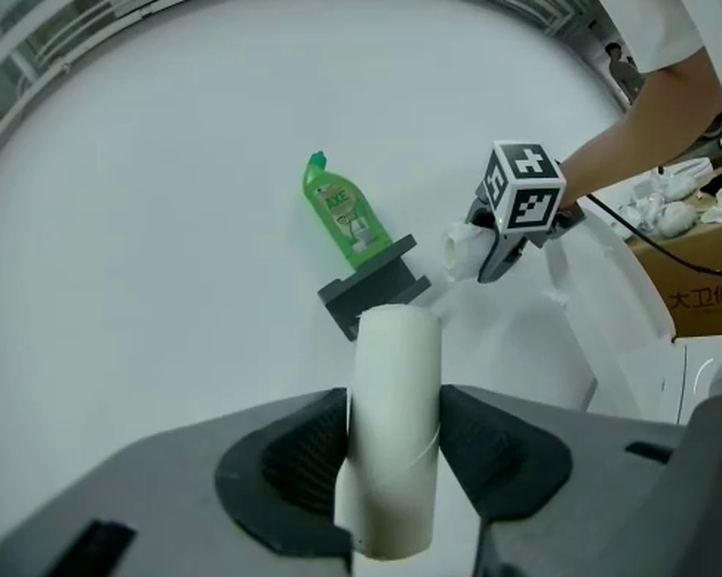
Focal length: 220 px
The spot at pixel (498, 261) has a depth from the camera of 27.3 cm.
As for the spot at pixel (220, 433) and the spot at pixel (525, 313), the farther away is the spot at pixel (525, 313).
The range from the camera to the spot at pixel (279, 266) is 38.9 cm.
The distance from the camera to the spot at pixel (525, 284) comes out to 46.6 cm.
The distance from the camera to the spot at pixel (500, 321) comes out to 44.3 cm.
The straight-line distance between the spot at pixel (220, 433) and the spot at pixel (518, 221) is 28.3 cm.
The distance from the camera to the spot at pixel (518, 221) is 20.3 cm.
